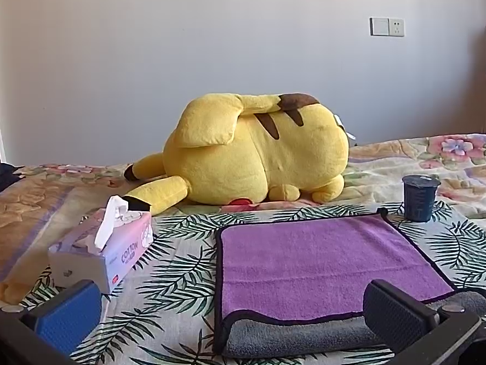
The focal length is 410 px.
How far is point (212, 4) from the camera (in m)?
1.623
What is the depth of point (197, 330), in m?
0.393
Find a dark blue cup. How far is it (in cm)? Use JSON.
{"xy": [419, 197], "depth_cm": 60.9}
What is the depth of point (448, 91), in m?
1.736
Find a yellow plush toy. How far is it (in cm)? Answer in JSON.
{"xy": [253, 155], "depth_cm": 78.2}
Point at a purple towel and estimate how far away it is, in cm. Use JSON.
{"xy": [319, 264], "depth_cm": 50.3}
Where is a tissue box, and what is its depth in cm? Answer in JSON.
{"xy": [106, 253], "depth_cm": 45.1}
